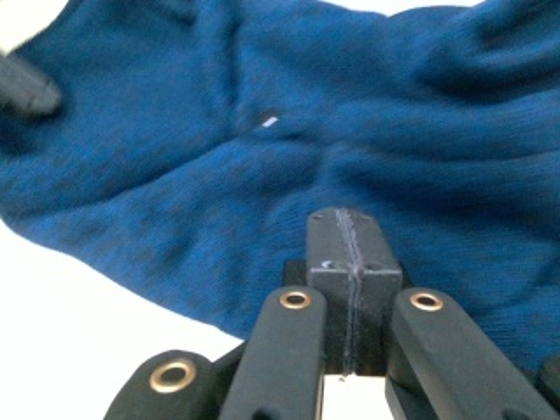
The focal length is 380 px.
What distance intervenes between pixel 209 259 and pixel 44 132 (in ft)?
0.460

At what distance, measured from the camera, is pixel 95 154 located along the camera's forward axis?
0.628 ft

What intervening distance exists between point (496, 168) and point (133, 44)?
0.706 ft

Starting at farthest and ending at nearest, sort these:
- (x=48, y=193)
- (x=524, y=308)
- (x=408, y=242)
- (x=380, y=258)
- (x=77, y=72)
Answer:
(x=77, y=72) > (x=48, y=193) > (x=408, y=242) > (x=524, y=308) > (x=380, y=258)

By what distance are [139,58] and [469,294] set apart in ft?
0.713

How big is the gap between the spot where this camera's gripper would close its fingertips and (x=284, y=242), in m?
0.042

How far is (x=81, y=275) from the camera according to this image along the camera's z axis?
19.2cm

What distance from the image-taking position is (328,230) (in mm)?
89

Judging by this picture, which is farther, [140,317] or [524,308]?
[140,317]

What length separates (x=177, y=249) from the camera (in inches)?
6.44

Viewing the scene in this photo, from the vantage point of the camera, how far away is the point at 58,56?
246 mm

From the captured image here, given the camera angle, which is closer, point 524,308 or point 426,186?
point 524,308

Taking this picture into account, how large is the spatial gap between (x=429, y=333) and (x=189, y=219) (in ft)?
0.419

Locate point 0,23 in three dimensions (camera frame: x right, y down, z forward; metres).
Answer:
(-0.209, -0.140, 0.296)

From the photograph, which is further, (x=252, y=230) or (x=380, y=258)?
(x=252, y=230)

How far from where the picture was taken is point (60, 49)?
0.248m

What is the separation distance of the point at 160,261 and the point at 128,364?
50mm

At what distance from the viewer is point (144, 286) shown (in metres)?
0.161

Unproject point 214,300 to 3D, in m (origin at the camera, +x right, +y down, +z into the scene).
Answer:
(-0.024, 0.033, 0.140)

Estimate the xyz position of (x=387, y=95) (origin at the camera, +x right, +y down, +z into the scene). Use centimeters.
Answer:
(5.1, -5.4, 17.5)

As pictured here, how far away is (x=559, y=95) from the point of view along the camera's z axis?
15.5 cm

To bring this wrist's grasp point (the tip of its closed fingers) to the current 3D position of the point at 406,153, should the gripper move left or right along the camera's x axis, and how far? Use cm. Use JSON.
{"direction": "right", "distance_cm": 3.9}

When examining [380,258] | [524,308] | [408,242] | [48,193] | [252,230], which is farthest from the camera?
[48,193]

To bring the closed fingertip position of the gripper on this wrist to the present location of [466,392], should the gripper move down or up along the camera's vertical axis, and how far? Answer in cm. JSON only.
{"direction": "down", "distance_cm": 1.7}

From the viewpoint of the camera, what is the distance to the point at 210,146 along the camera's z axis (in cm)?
19.1

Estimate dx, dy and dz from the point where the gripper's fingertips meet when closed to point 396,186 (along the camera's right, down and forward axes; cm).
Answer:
(3.2, -1.6, 3.9)

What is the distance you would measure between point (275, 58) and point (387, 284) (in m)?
0.157
